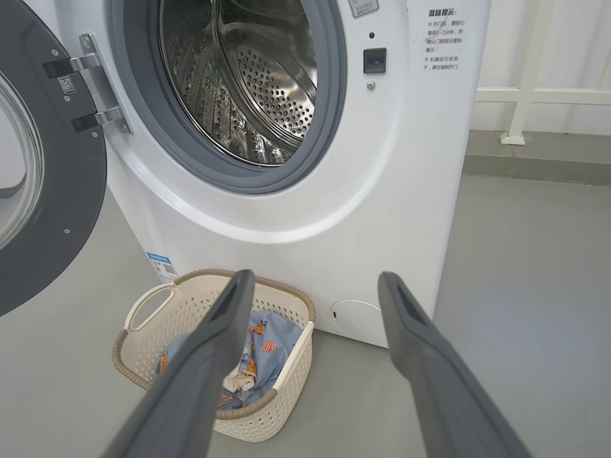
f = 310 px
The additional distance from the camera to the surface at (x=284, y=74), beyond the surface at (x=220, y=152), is six inches.
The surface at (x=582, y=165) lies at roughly thirty-three inches from the camera.
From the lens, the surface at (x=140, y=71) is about sixteen inches away.
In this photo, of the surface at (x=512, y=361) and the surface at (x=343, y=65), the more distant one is the surface at (x=512, y=361).
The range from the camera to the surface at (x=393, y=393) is nineteen inches.
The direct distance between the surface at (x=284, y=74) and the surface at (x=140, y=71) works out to twelve inches.
